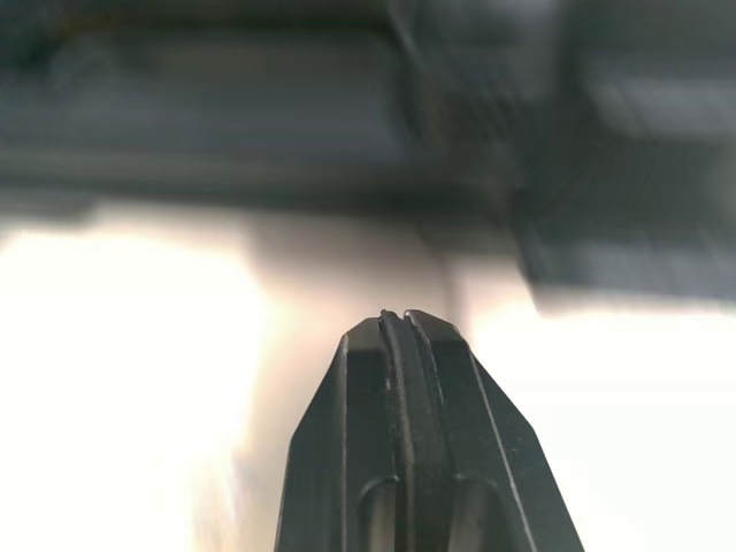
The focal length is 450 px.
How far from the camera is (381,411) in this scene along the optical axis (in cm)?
6.4

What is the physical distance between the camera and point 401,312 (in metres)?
0.109

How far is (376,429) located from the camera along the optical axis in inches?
2.42

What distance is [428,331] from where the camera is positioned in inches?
3.07

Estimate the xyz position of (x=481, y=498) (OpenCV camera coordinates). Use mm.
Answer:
(14, 28, 57)

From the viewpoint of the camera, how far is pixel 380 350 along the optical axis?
74 mm

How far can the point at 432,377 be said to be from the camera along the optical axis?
68 millimetres

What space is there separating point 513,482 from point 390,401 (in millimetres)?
19

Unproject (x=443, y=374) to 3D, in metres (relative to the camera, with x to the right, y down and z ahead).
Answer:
(0.012, 0.015, 0.069)

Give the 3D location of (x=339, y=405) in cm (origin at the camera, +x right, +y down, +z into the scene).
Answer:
(-0.4, 1.9, 6.6)

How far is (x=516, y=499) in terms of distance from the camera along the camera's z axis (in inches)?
2.16

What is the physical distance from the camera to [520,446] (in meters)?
0.061

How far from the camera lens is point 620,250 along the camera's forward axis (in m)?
0.075

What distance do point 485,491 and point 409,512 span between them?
1.0cm
